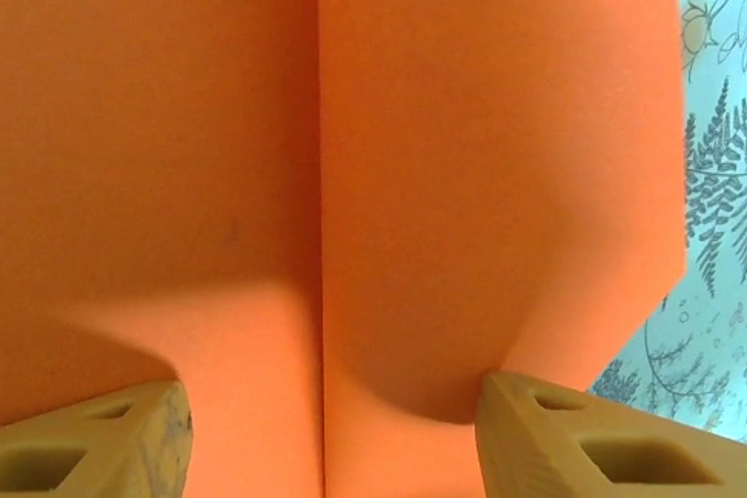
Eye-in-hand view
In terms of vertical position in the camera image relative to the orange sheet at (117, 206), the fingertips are further down.
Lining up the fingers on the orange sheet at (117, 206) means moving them 2.7 cm to the left and 3.5 cm up.
